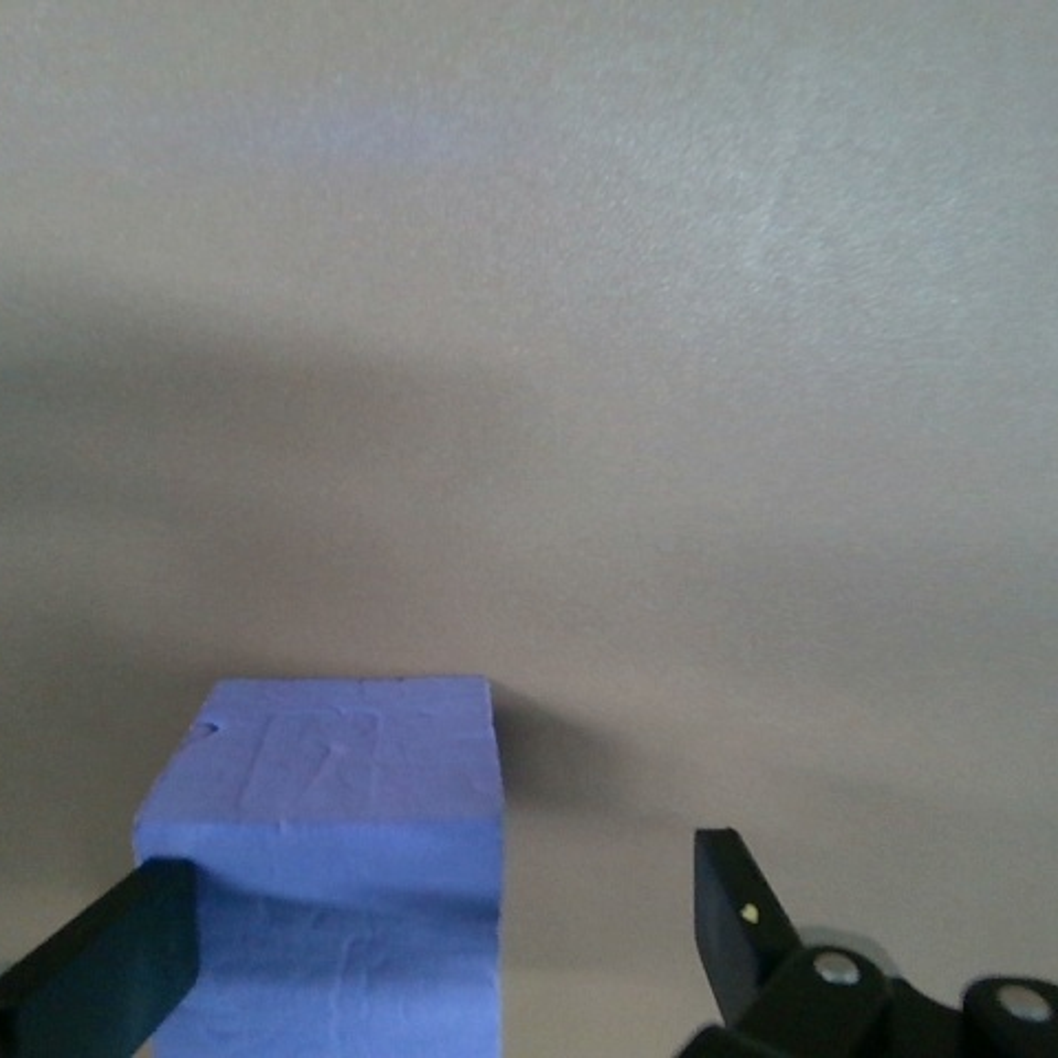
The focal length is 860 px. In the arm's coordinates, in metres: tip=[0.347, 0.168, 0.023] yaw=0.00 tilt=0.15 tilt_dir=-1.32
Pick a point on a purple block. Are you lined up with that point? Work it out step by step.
Purple block: at (331, 849)
Going straight down, the gripper lands at: (444, 843)
Offset right in the image ≈ -0.017 m
Offset up in the image ≈ 0.015 m
Image right, in the arm's axes = (cos(yaw), sin(yaw)) = (cos(0.00), sin(0.00)) = (1.000, 0.000)
Image up, in the arm's axes = (-sin(yaw), cos(yaw)) = (0.000, 1.000)
Move = offset right · image right + offset up · image up = -0.017 · (1.000, 0.000) + 0.015 · (0.000, 1.000) = (-0.017, 0.015) m
Goal = tip + move = (0.347, 0.168) + (-0.017, 0.015) = (0.330, 0.183) m
Distance to move = √((-0.017)² + 0.015²) = 0.023 m
Lined up (within 0.02 m)? 0.023 ≥ 0.02, so no
